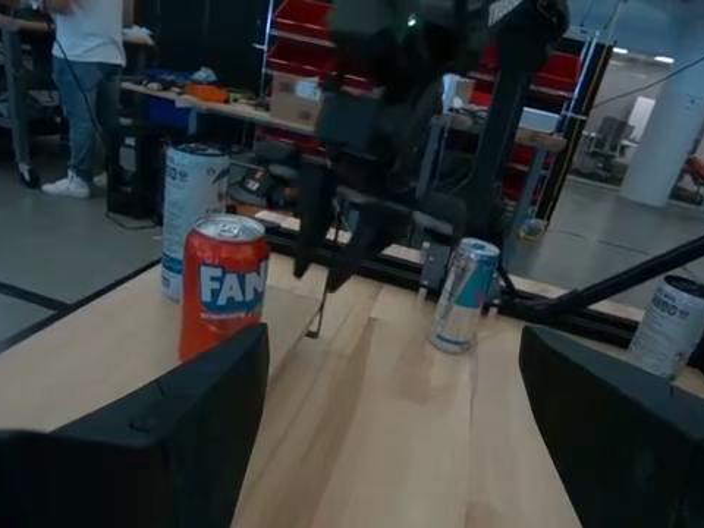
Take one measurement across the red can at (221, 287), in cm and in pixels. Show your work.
Actual size ~ 6.1 cm
Opposite edges: (183, 286), (264, 289)
Size in pixels = sqrt((264 - 183)**2 + (289 - 286)**2) = 81 px
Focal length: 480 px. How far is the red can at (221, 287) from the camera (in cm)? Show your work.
Depth = focal length * actual size / size in pixels = 480 * 6.1 / 81 = 36.1 cm
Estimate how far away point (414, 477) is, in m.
0.394
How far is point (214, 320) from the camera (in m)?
0.368
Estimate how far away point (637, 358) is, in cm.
53.4
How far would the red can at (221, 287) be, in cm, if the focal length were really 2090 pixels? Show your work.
Depth = focal length * actual size / size in pixels = 2090 * 6.1 / 81 = 157.4 cm
